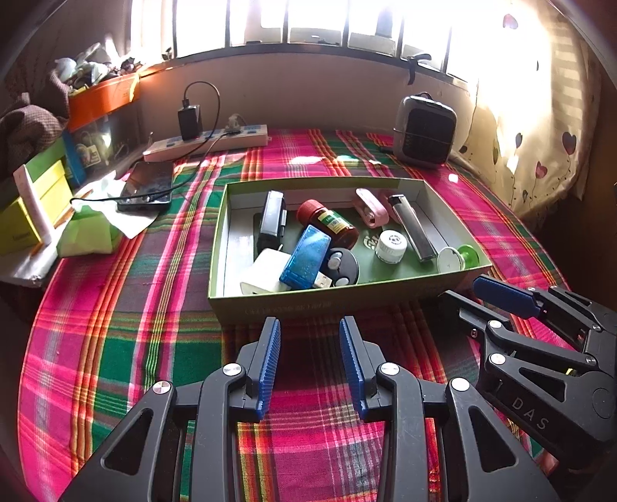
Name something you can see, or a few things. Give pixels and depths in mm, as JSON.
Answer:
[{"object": "white adapter", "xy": [263, 275], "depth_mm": 168}, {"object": "white jar", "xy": [391, 247], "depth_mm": 201}, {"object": "grey lighter", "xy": [413, 228], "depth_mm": 222}, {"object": "red-capped bottle", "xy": [329, 223], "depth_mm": 199}, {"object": "plaid-covered desk", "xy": [127, 308], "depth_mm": 163}, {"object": "green box", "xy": [385, 299], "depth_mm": 170}]

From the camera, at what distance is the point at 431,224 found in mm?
260

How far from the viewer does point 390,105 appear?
0.482 m

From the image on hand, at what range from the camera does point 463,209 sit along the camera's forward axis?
30.1 cm

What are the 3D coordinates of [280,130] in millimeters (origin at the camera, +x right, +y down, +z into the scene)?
(-64, -301, 482)

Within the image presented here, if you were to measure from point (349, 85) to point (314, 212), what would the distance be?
17.93 inches

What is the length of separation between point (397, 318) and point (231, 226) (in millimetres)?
181

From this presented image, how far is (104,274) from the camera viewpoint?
0.184m

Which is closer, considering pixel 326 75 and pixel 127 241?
pixel 127 241

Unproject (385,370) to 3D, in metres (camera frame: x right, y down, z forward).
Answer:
(0.028, 0.038, 0.075)

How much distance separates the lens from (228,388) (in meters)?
0.068

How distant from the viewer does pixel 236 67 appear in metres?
0.399

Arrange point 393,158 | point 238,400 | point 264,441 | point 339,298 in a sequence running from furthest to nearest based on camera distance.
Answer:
1. point 393,158
2. point 339,298
3. point 264,441
4. point 238,400

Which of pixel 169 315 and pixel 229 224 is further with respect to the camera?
pixel 229 224

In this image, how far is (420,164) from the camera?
1.270 feet

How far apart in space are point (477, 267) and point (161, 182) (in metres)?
0.395

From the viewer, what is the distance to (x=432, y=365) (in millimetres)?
148

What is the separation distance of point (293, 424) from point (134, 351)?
13.1 cm
